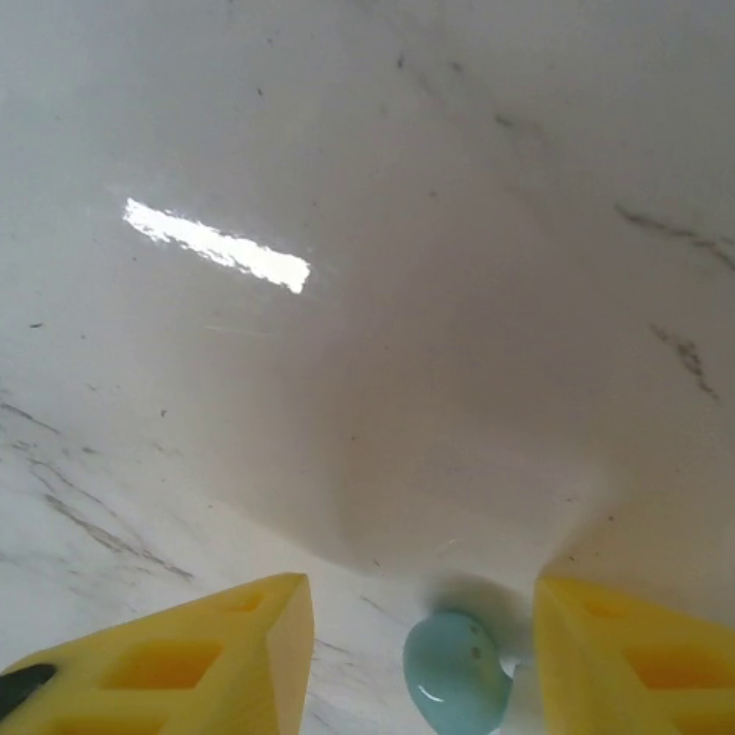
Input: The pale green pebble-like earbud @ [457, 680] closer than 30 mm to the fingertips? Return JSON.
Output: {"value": true}
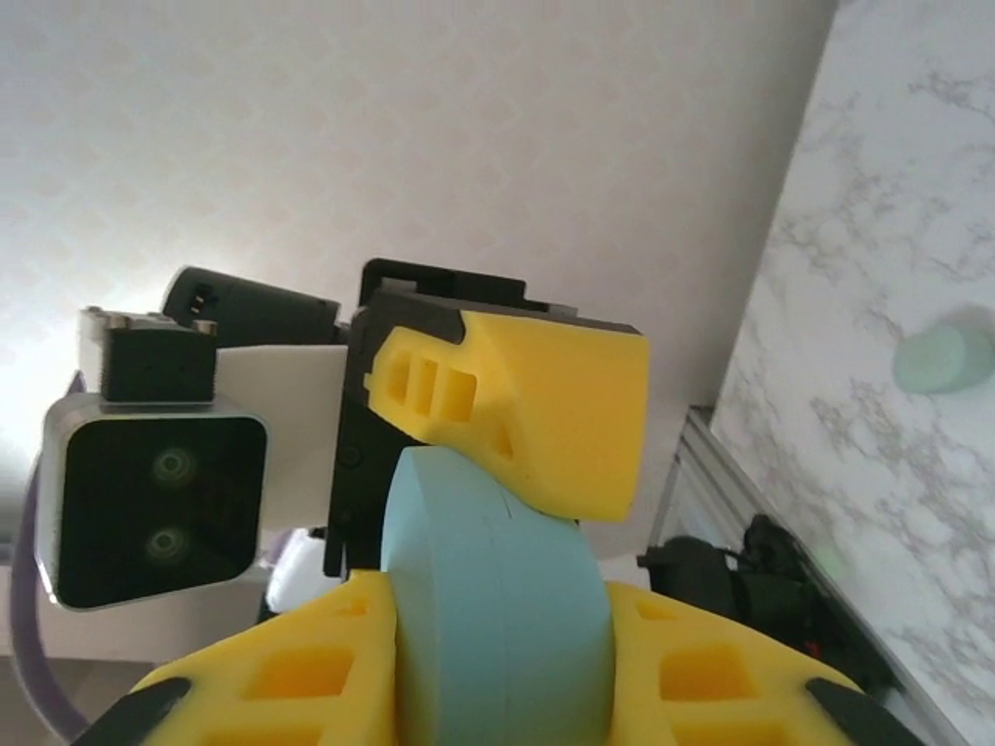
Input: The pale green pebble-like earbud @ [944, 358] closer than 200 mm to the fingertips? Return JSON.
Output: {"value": false}
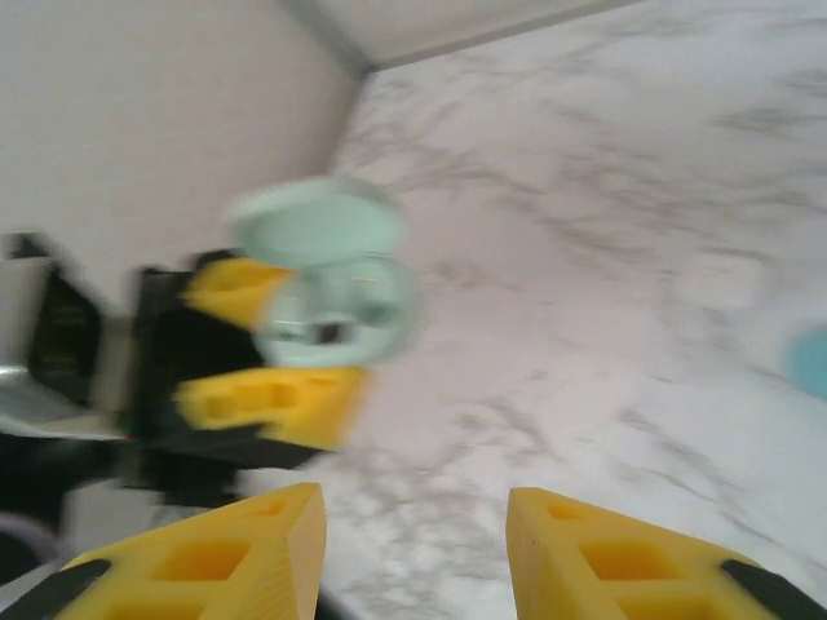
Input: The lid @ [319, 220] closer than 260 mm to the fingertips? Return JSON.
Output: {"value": true}
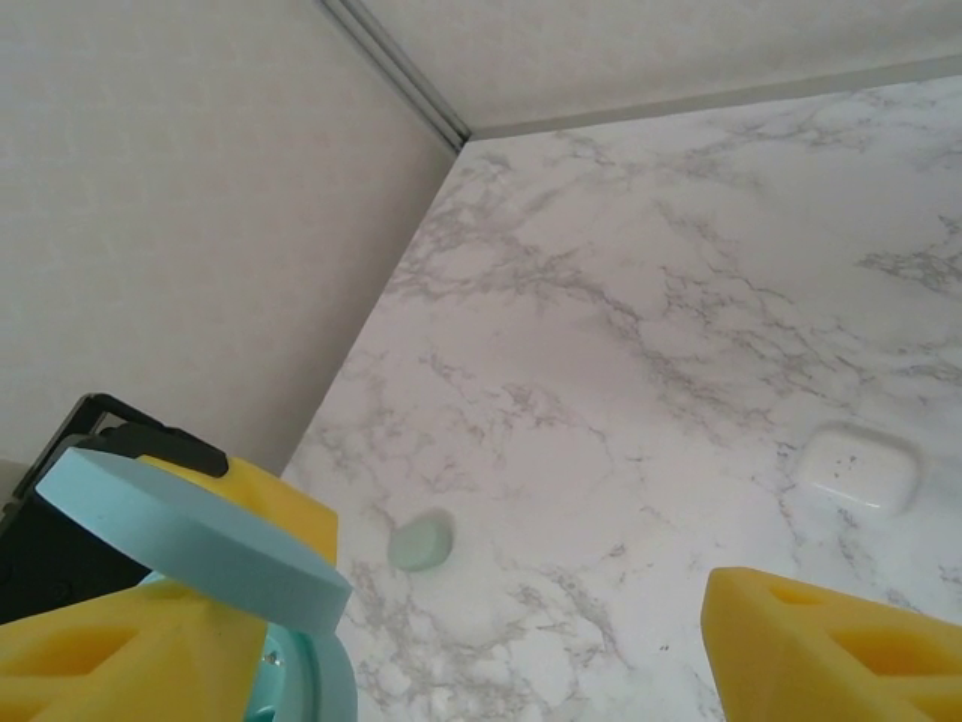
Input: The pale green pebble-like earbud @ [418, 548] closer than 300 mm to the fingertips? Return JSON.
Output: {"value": false}
